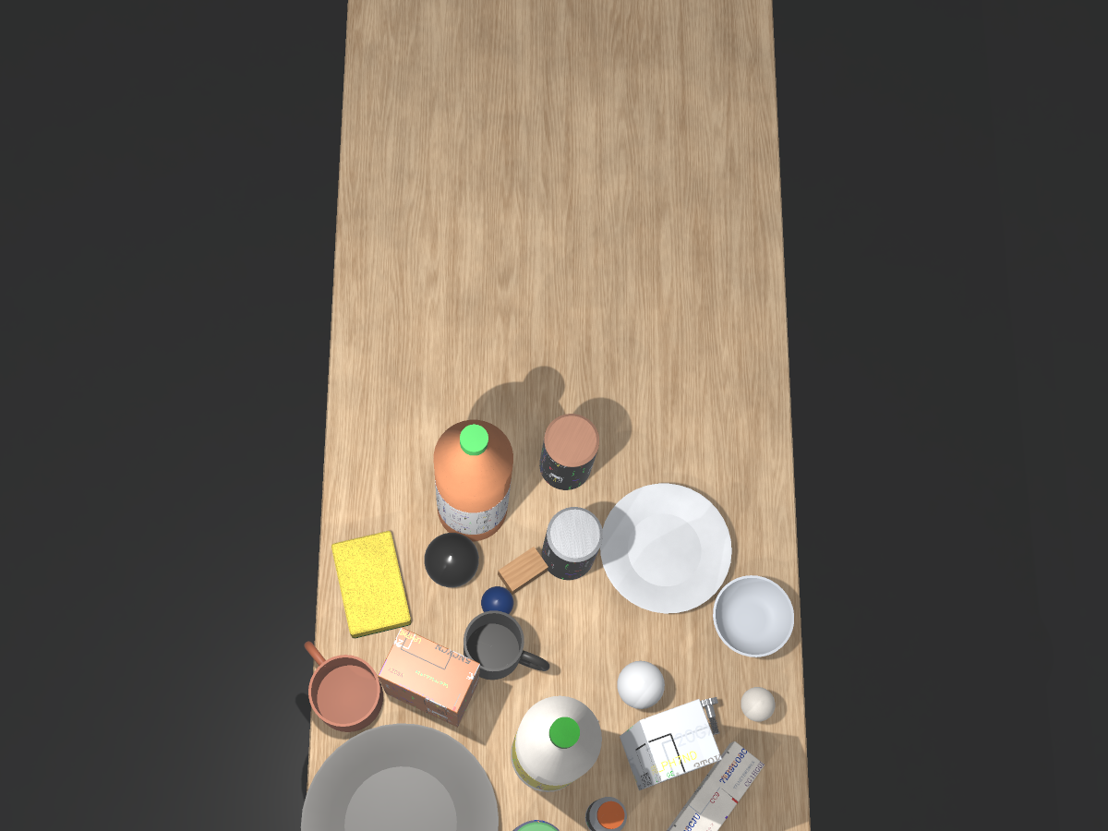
Could you estimate how far the sponge @ [370, 584] is from the camera? (Unit: metres) Return JSON. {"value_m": 1.7}
I want to know how far the mug @ [499, 645] is from the camera. (Unit: metres) Return JSON. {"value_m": 1.8}
For this photo, is the spot at [810, 626] or the spot at [552, 740] closer to the camera? Return JSON. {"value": "spot at [552, 740]"}
How much distance lies between the mug @ [499, 645] and the can @ [572, 543], point to point? (Unit: metres) Return JSON. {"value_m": 0.2}
